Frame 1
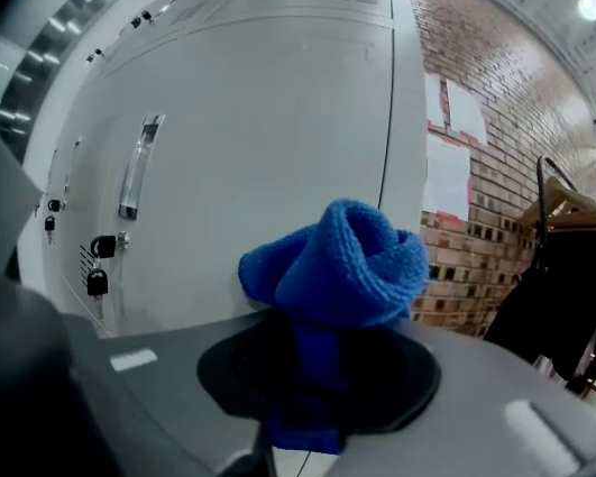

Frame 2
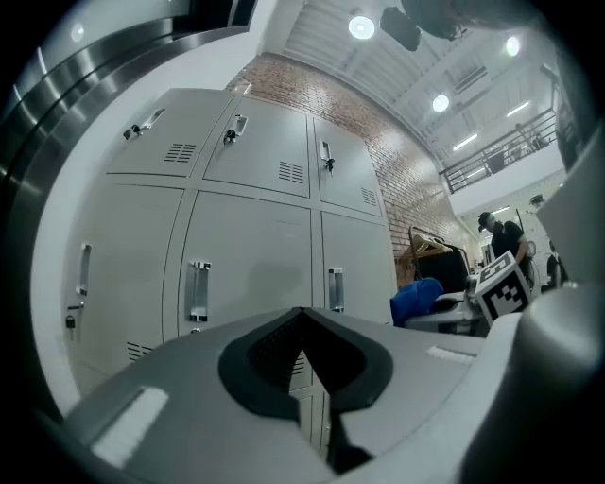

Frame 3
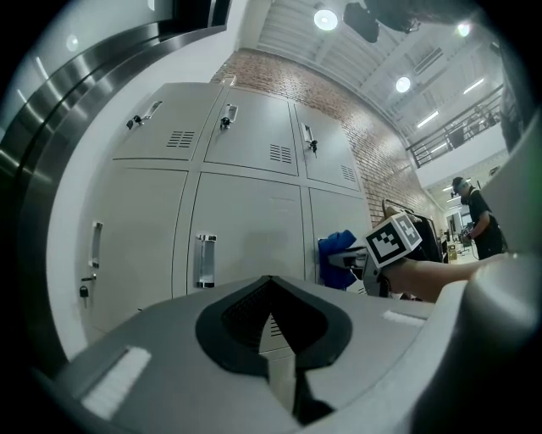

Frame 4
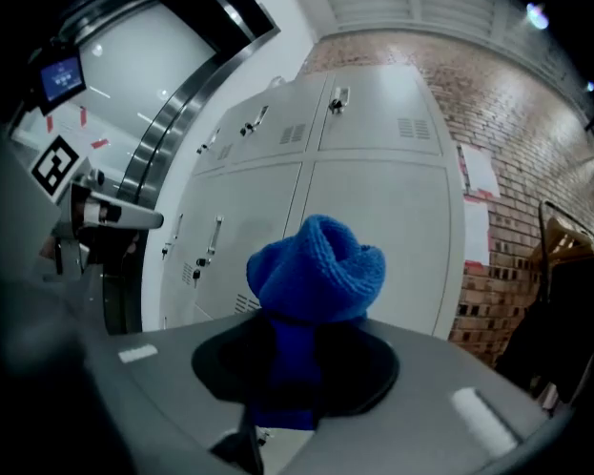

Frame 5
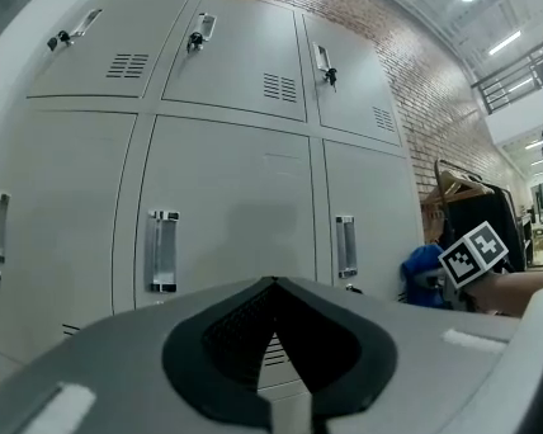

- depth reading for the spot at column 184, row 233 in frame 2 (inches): 8.9
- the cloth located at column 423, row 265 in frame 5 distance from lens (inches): 13.5
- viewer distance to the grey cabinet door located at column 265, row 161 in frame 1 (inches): 4.2
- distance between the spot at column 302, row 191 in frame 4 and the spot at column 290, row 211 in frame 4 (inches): 1.9
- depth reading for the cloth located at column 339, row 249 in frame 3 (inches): 11.0
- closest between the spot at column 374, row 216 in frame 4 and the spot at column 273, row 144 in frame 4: spot at column 374, row 216 in frame 4
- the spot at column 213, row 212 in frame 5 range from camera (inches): 10.4
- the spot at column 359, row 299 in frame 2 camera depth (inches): 13.5
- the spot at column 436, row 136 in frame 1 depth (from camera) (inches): 17.3
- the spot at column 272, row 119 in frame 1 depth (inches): 4.1
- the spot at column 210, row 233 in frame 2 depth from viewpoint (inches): 9.8
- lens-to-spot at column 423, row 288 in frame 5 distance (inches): 13.2
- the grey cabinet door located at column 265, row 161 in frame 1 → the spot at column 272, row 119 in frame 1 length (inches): 1.3
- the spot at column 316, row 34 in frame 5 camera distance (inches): 15.1
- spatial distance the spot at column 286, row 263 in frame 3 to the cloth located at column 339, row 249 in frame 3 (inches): 5.1
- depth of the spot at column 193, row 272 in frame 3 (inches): 8.7
